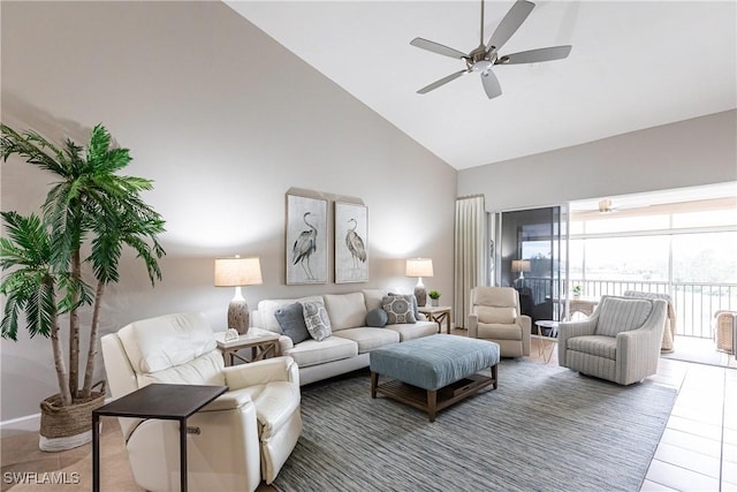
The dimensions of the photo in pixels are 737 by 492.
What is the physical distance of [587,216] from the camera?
24.0 ft

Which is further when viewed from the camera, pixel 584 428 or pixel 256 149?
pixel 256 149

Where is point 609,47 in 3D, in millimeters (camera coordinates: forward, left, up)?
(3459, -2402, 1972)

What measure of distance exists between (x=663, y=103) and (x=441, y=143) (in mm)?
2864

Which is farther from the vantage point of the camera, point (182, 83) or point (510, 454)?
point (182, 83)

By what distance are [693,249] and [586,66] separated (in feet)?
15.3

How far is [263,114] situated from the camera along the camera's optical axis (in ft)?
13.5

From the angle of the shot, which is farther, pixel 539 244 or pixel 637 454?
pixel 539 244

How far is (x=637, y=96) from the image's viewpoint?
4.05 meters

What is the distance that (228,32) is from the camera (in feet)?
12.5

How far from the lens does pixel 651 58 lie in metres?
3.51

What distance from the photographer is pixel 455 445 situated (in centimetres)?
250

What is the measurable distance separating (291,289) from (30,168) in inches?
103

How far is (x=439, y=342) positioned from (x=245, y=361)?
6.38 ft

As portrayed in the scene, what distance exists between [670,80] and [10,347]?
6.64 metres

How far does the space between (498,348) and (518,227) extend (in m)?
3.10

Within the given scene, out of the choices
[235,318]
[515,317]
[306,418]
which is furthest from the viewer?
[515,317]

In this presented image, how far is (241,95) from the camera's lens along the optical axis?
3.93 metres

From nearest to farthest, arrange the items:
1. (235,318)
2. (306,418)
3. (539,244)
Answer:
(306,418) < (235,318) < (539,244)

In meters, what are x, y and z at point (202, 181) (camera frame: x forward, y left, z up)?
(3.65, 1.75, 0.68)

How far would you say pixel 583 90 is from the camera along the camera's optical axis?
410 cm

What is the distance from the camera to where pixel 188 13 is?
11.6ft

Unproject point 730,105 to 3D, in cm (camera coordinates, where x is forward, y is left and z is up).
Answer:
(395, -412, 160)
